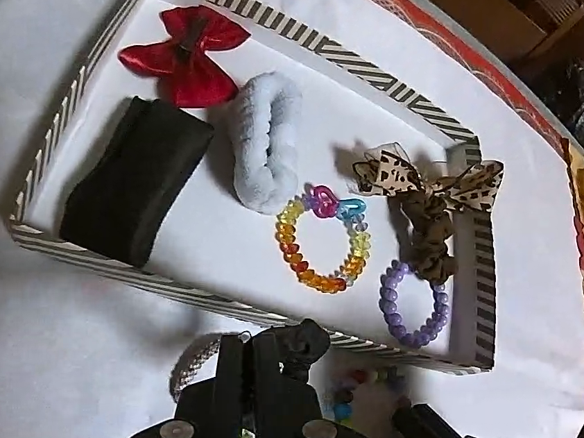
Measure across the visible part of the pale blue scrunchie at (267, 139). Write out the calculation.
True span ≈ 3.8 cm
Edges: (231, 142), (296, 144)
Span in the image = √((296 − 231)² + (144 − 142)²) = 65 px
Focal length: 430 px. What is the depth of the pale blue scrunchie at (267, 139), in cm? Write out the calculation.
Distance from the camera = focal length × true span / span in the image = 430 × 3.8 / 65 = 25.1 cm
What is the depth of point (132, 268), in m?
0.19
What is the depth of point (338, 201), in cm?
28.9
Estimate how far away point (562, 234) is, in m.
0.48
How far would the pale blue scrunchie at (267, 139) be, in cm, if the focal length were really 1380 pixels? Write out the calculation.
Distance from the camera = focal length × true span / span in the image = 1380 × 3.8 / 65 = 80.7 cm
